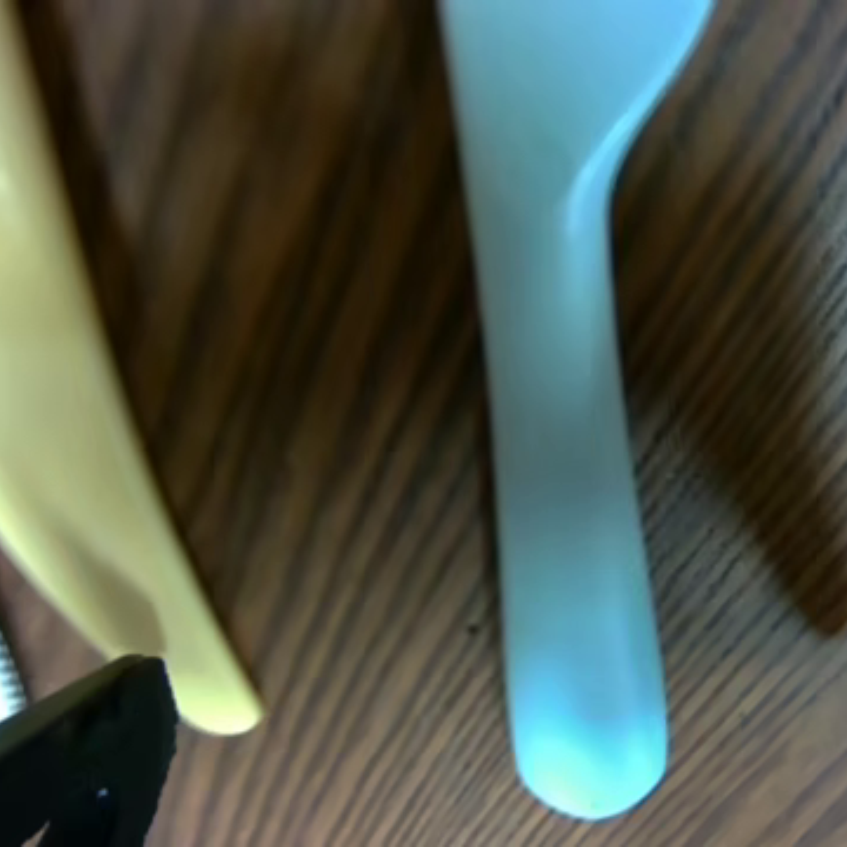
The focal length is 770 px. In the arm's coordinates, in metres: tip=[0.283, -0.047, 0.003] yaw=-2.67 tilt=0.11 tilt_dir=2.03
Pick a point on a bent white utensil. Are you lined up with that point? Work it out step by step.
Bent white utensil: pixel (565, 67)
Spot straight below the gripper: (507, 666)
Error right in the picture ≈ 0.005 m
Error up in the picture ≈ 0.072 m
Picture right, in the arm's axes = (cos(yaw), sin(yaw)) = (cos(-2.67), sin(-2.67)) = (-0.891, -0.454)
Picture up, in the arm's axes = (-sin(yaw), cos(yaw)) = (0.454, -0.891)
Move = error right × picture right + error up × picture up = 0.005 × (-0.891, -0.454) + 0.072 × (0.454, -0.891) = (0.028, -0.066) m
Target = tip + move = (0.283, -0.047) + (0.028, -0.066) = (0.311, -0.113) m
Distance to move = √(0.028² + (-0.066)²) = 0.072 m
Lined up (within 0.02 m)? 0.072 ≥ 0.02, so no
